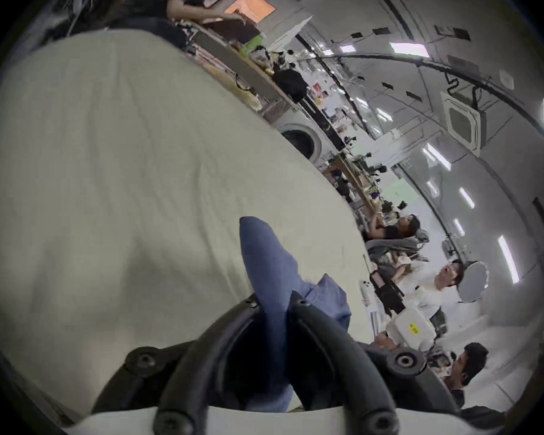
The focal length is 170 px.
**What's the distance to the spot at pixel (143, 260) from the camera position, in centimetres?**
Approx. 15.7cm.

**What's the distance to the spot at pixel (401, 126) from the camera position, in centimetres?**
Approx. 485.5cm.

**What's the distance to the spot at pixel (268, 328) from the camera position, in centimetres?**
Approx. 7.9cm.

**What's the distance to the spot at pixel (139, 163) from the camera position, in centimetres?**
Approx. 19.9cm.

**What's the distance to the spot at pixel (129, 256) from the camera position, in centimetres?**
Approx. 14.6cm.

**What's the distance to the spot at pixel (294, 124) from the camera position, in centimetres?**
Approx. 118.1cm.

